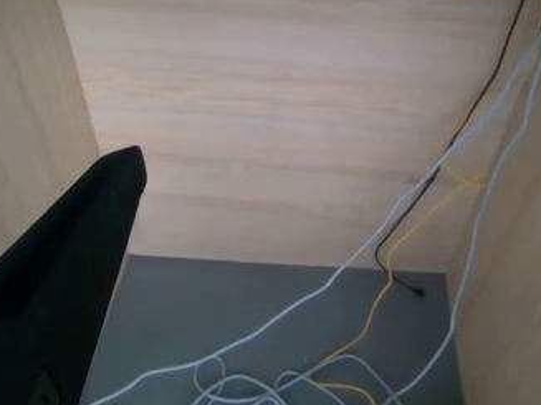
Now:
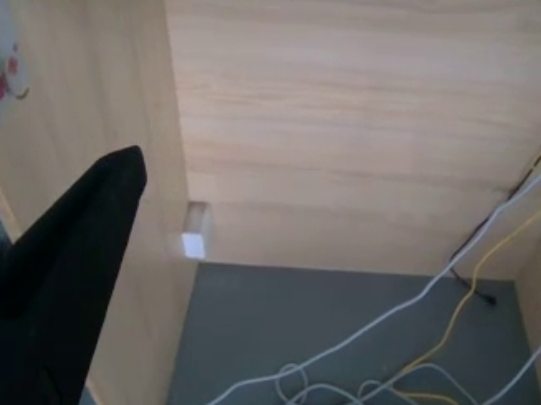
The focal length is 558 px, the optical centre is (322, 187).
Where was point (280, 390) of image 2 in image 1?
[196, 381]
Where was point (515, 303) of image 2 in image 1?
[444, 294]
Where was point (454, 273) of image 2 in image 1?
[379, 265]
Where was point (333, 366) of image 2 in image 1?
[253, 356]
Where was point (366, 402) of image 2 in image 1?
[281, 392]
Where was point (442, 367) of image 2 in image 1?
[362, 358]
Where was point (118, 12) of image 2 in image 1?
out of view
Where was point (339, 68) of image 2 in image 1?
[237, 58]
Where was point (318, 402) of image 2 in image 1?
[234, 392]
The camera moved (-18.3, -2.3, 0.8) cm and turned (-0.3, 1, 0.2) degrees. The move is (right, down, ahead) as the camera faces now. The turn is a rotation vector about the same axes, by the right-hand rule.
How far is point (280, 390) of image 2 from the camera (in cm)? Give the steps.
Same point in image 1: (196, 381)
Lens distortion: small
Without the rotation = (196, 381) rotated by (0.3, -1, -0.2) degrees = (187, 379)
Shift in x = 187 - 280 = -93 px
Pixels from centre = 187 - 322 = -135 px
Depth = (focal length * move right - pixels from centre * move ahead) / shift = (558 * (-18.3) - (-135) * 0.8) / (-93) = (-10211.4 - (-108)) / (-93) = -10103.4 / (-93) = 108.6 cm
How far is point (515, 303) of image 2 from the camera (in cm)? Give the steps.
Same point in image 1: (444, 294)
Lens distortion: small
Without the rotation = (444, 294) rotated by (0.3, -1, -0.2) degrees = (434, 290)
Shift in x = 434 - 515 = -81 px
Pixels from centre = 434 - 322 = 112 px
Depth = (focal length * move right - pixels from centre * move ahead) / shift = (558 * (-18.3) - 112 * 0.8) / (-81) = (-10211.4 - 89.6) / (-81) = -10301 / (-81) = 127.2 cm
